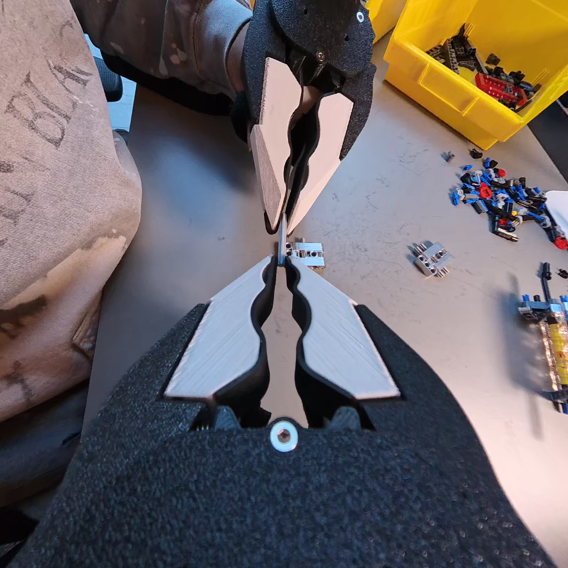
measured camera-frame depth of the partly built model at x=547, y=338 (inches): 9.1
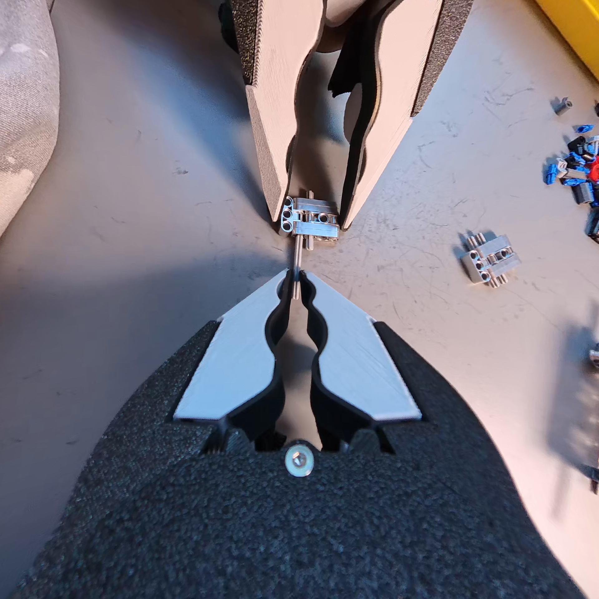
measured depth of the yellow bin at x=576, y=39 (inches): 9.1
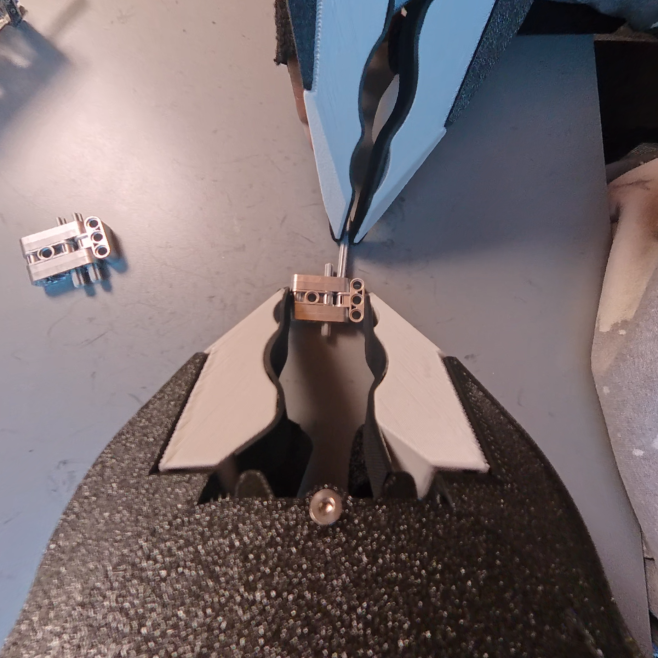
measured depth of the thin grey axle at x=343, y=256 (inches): 6.2
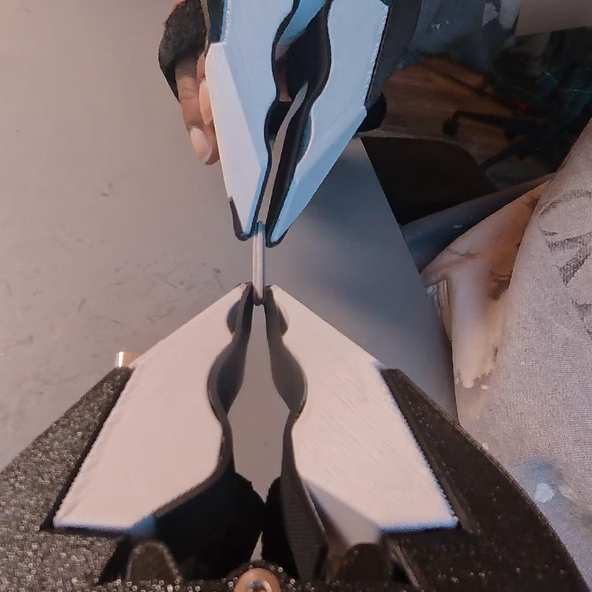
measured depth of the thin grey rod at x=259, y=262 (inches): 5.8
